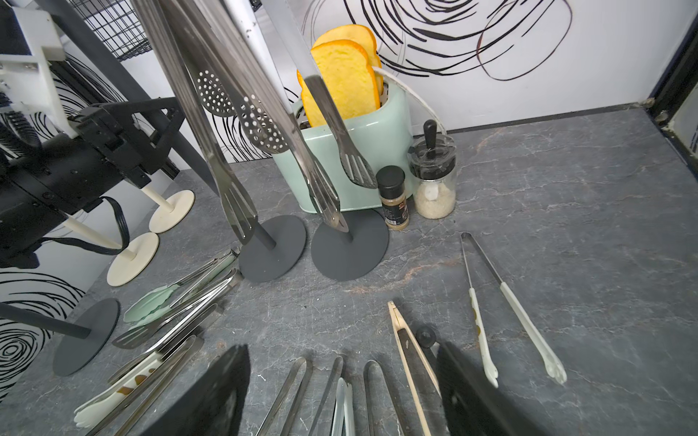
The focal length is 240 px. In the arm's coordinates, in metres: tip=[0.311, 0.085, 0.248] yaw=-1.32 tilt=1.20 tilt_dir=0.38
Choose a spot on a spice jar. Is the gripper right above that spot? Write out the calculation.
Spice jar: pixel (391, 174)
Spot straight below the gripper: (412, 414)
Gap right in the picture ≈ 0.026 m (measured in the arm's xy plane; from this camera angle, the point appears left of the landing spot)
Gap up in the picture ≈ 0.236 m
Picture right, in the arm's axes = (cos(yaw), sin(yaw)) = (cos(-1.32), sin(-1.32)) = (0.248, -0.969)
Picture up, in the arm's axes = (-sin(yaw), cos(yaw)) = (0.969, 0.248)
Move = gap right × picture right + gap up × picture up = 0.026 × (0.248, -0.969) + 0.236 × (0.969, 0.248) = (0.235, 0.033) m
New position = tip + move = (0.311, 0.085) + (0.235, 0.033) = (0.546, 0.118) m
Length of the move = √(0.235² + 0.033²) = 0.237 m
Lined up (within 0.02 m)? 0.237 ≥ 0.02, so no
